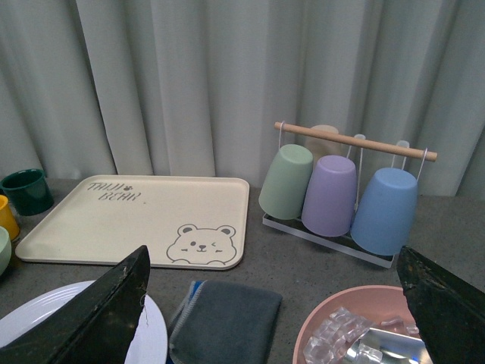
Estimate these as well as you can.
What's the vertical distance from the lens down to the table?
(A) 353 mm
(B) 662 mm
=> A
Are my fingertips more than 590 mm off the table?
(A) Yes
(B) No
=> B
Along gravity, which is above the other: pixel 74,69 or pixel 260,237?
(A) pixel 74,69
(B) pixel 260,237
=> A
